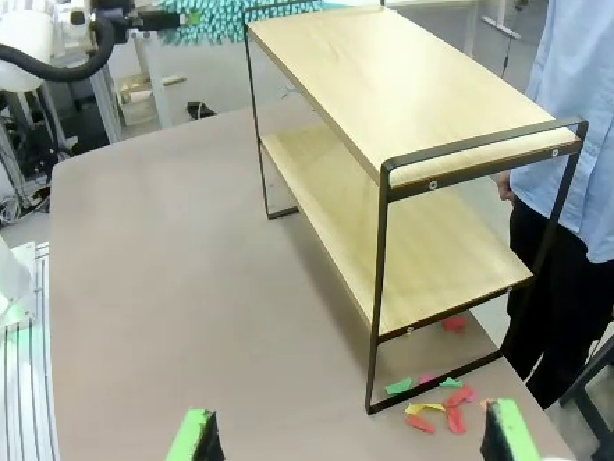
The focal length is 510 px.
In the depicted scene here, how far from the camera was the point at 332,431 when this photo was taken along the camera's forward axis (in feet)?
1.84

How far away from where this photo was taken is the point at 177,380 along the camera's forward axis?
64.6 cm

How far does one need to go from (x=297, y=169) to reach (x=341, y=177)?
0.256ft

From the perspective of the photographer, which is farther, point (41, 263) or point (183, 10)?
point (41, 263)

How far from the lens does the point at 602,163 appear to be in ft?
2.18

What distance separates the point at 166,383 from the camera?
646mm

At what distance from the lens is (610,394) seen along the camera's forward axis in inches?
49.77

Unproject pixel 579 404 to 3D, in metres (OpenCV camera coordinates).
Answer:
(0.774, 0.480, 1.237)

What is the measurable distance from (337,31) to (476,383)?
1.516 ft

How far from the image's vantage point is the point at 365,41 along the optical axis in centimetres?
56.0

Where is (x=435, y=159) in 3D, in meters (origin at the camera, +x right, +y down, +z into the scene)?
(0.094, -0.053, 0.364)

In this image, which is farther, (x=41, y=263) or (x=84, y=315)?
(x=41, y=263)

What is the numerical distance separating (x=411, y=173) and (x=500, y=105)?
136 millimetres

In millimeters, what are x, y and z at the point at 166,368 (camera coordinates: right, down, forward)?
(-194, 188, 664)

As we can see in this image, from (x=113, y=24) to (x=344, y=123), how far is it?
1.597ft

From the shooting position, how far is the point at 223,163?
1020 mm

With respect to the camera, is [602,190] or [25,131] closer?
[602,190]

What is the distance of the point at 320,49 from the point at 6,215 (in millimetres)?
2416

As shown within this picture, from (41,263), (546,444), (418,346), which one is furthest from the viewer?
(41,263)

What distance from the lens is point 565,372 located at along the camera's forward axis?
968 mm

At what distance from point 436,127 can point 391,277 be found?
0.17 meters

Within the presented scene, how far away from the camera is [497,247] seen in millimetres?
517

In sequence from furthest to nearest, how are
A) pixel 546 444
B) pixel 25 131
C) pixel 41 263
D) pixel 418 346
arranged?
pixel 25 131 → pixel 41 263 → pixel 418 346 → pixel 546 444
